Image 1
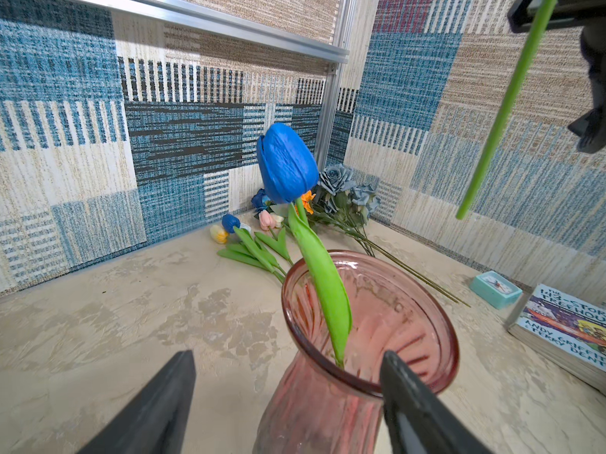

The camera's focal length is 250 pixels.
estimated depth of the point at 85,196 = 40.6 centimeters
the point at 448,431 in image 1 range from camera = 6.5 centimeters
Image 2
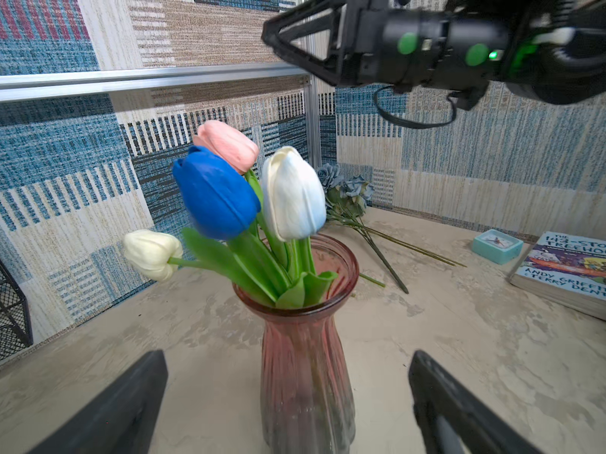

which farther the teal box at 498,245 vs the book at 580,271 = The teal box
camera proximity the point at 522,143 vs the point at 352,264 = The point at 352,264
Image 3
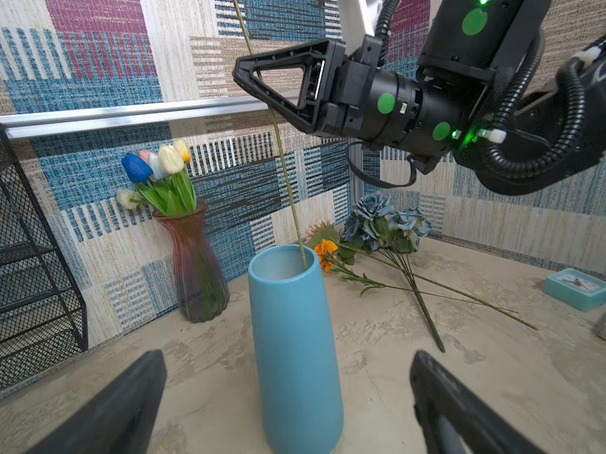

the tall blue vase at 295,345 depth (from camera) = 23.6 centimeters
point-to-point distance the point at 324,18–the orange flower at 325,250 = 58.5 centimeters
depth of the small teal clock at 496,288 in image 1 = 52.8 centimeters
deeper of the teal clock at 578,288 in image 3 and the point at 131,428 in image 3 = The teal clock at 578,288 in image 3
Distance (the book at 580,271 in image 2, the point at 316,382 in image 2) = 51.3 centimeters
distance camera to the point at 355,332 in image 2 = 41.1 centimeters
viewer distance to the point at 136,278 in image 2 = 55.0 centimeters
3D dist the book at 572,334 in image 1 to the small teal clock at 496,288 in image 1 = 11.0 centimeters
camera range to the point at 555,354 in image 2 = 36.7 centimeters
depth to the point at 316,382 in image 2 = 21.9 centimeters
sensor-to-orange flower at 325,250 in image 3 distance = 62.0 centimeters
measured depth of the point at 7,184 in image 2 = 36.6 centimeters
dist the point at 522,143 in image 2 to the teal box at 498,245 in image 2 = 21.6 centimeters
